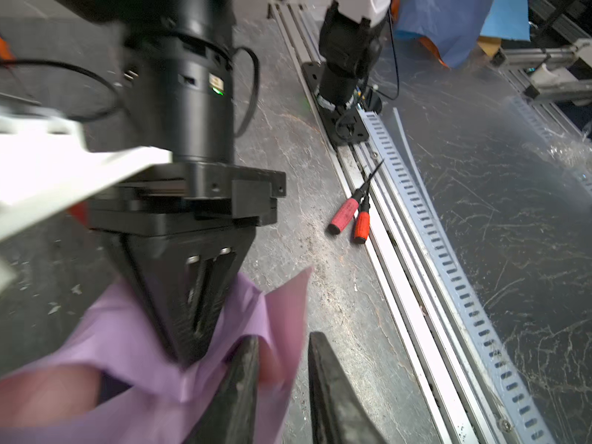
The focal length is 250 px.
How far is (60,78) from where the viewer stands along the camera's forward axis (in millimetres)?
377

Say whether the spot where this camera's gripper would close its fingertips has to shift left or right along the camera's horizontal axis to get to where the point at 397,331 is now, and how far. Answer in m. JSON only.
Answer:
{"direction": "right", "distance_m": 0.129}

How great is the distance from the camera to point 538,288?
377 millimetres

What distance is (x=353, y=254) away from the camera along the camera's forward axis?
34.7cm

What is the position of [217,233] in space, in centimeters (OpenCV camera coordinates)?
(-4.0, 0.5, 12.6)

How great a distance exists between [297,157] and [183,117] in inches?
11.69

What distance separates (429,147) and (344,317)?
336mm

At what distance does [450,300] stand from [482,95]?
47.1 centimetres

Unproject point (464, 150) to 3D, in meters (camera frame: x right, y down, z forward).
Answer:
(0.314, -0.126, 0.475)

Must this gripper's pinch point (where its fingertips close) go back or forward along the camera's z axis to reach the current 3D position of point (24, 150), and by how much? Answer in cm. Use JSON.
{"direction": "back", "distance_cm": 1.7}

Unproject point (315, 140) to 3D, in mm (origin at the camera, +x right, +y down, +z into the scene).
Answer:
(33, -131, 423)

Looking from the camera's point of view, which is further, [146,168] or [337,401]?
[146,168]

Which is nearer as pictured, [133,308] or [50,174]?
[50,174]

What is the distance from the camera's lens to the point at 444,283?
35.3 centimetres

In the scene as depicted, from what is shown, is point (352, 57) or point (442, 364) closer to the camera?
point (442, 364)

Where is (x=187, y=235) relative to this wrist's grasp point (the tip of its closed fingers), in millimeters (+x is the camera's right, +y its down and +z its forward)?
(-44, -41, 16)

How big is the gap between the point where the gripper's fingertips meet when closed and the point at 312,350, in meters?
0.016

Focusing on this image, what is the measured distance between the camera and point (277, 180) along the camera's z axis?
132 mm

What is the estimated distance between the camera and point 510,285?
370 mm

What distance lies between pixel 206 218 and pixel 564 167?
687 mm

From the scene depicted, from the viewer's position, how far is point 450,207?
0.412 m

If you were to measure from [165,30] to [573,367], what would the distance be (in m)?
0.529

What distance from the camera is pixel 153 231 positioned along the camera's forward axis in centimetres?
10.1

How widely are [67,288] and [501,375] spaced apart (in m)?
0.508

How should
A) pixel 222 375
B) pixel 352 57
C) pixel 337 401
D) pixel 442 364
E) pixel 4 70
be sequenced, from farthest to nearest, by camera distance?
pixel 4 70, pixel 352 57, pixel 442 364, pixel 222 375, pixel 337 401

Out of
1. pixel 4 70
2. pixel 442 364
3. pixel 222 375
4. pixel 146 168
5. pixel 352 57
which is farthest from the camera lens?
pixel 4 70

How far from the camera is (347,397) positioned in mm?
67
